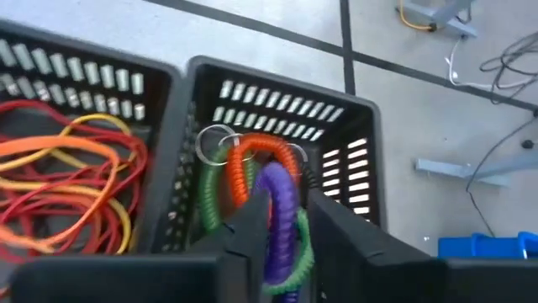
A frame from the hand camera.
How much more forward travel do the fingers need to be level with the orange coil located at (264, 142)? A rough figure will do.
6 cm from the fingertips.
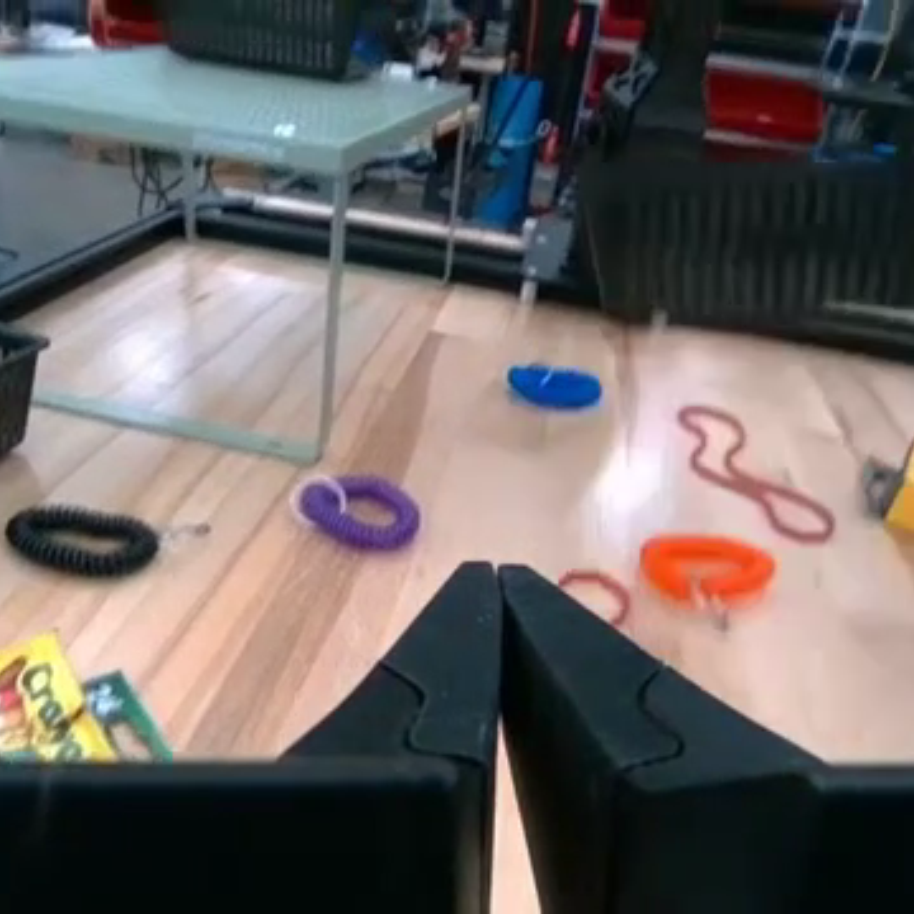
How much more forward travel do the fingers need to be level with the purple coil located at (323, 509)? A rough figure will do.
25 cm from the fingertips.
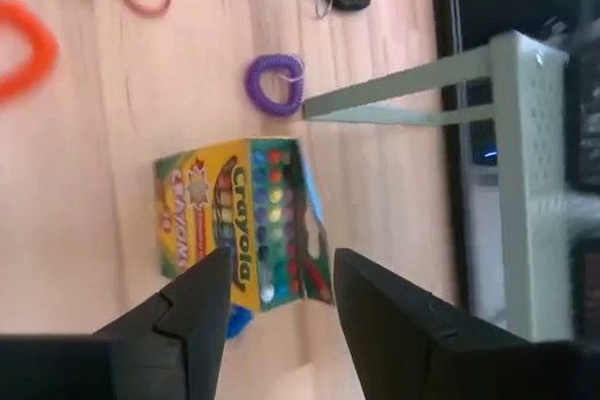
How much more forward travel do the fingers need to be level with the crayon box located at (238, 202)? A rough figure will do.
5 cm from the fingertips.
